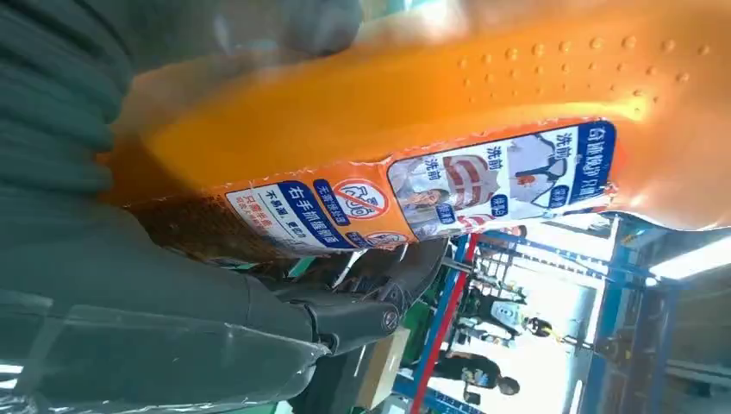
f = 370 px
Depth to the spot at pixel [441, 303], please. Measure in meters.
2.42 m
